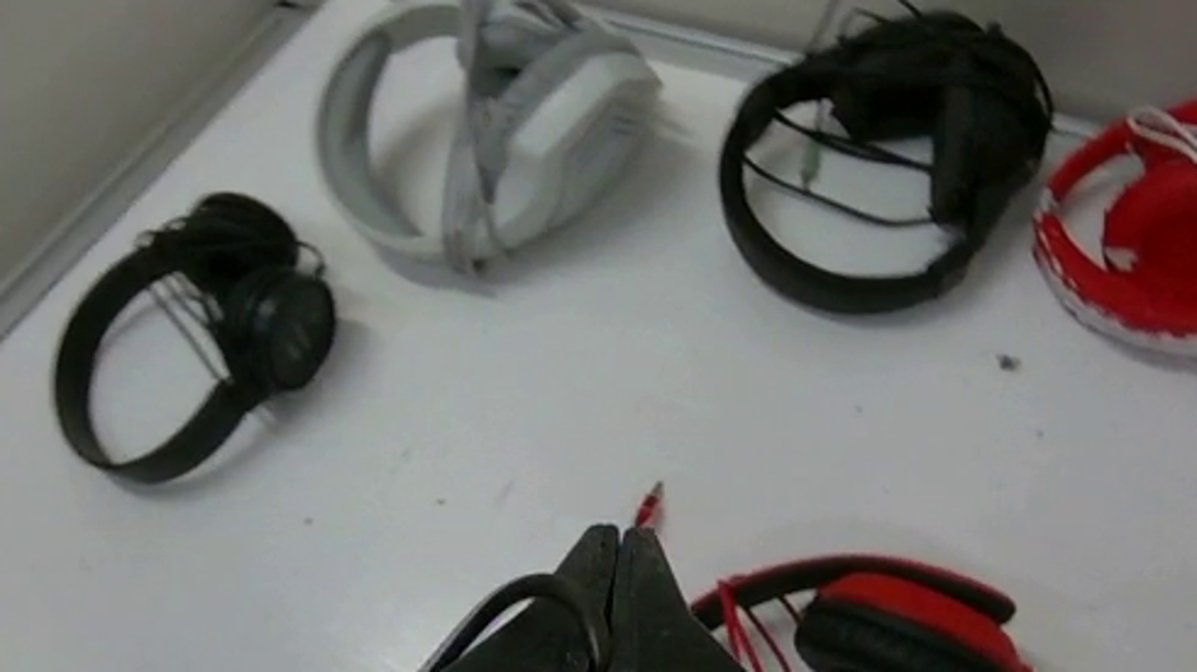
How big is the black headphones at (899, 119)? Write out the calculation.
True size ≈ 18.0 cm
Endpoints: (781, 292), (969, 18)
Size in the image = √((969 − 781)² + (292 − 18)²) = 332 px
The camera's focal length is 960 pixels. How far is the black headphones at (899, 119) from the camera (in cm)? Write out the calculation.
Distance from the camera = focal length × true size / size in the image = 960 × 18.0 / 332 = 52.0 cm
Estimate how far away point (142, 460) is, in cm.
49.8
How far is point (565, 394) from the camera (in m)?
0.516
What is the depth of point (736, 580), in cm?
40.0
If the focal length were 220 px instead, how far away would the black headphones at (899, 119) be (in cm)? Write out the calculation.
Distance from the camera = focal length × true size / size in the image = 220 × 18.0 / 332 = 11.9 cm
